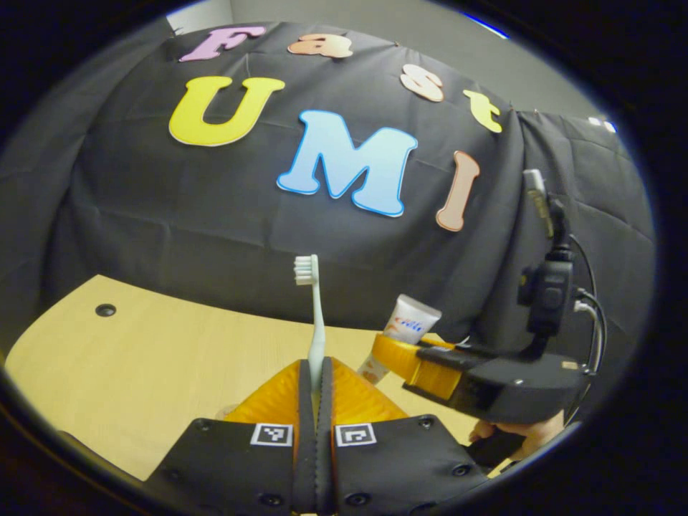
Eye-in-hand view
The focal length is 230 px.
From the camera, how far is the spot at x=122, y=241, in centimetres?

49.4 centimetres

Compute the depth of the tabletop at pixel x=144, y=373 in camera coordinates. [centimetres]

23.8 centimetres

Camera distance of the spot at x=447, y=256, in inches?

32.9 inches

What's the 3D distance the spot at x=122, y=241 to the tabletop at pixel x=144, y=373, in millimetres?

550 millimetres

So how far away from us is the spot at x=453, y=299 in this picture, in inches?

35.2 inches

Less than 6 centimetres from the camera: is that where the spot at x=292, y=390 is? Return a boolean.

false

